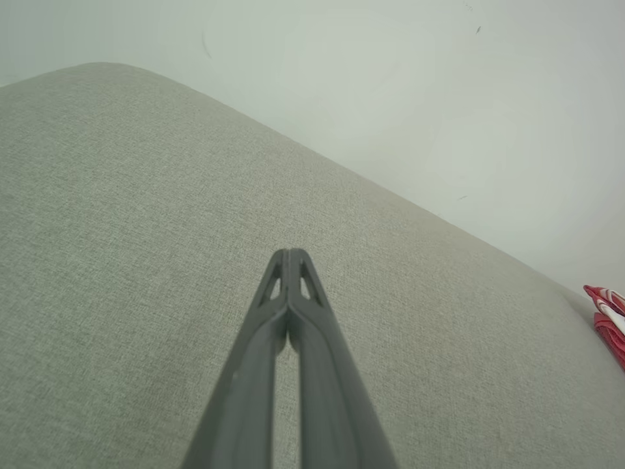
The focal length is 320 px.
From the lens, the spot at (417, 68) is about 51.7 cm away.
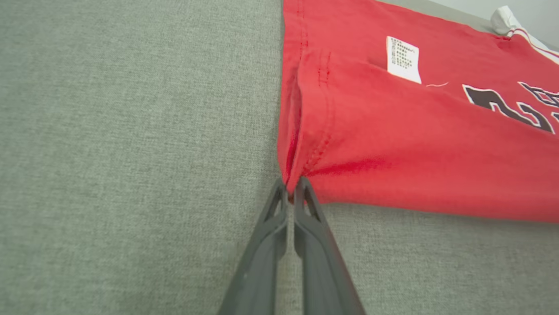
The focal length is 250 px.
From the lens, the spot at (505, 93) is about 18.8 cm away.
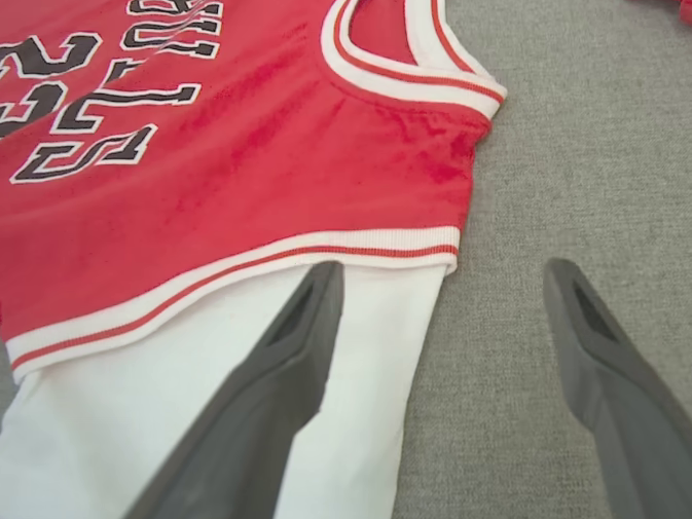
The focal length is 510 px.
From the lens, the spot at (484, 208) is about 18.1 cm away.
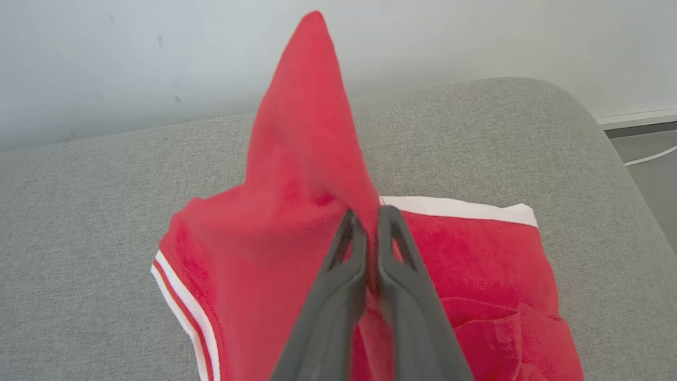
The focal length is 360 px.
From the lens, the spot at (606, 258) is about 25.5 cm away.
